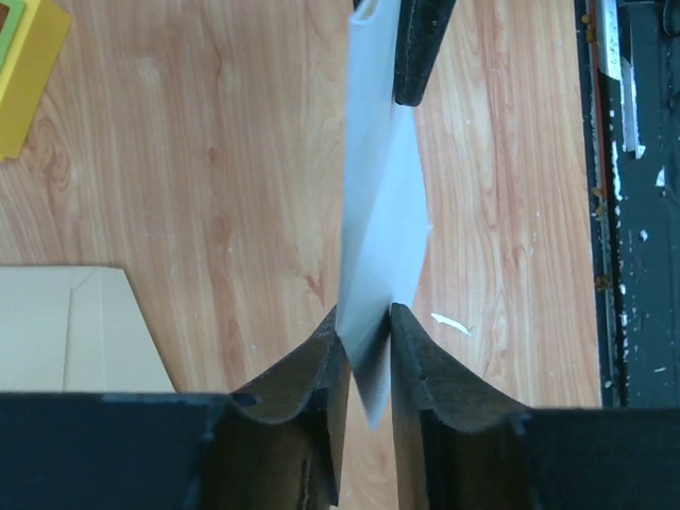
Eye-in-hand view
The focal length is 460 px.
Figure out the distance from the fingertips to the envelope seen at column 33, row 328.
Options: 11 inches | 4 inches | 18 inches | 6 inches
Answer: 11 inches
